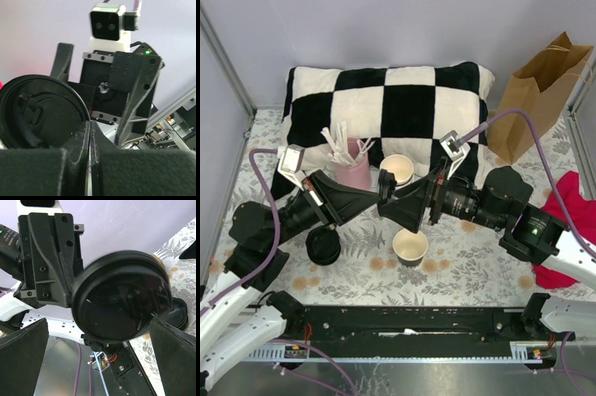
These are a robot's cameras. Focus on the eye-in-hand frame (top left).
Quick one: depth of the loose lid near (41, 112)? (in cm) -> 16.9
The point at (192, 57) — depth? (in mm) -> 775
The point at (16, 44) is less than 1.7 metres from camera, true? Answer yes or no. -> yes
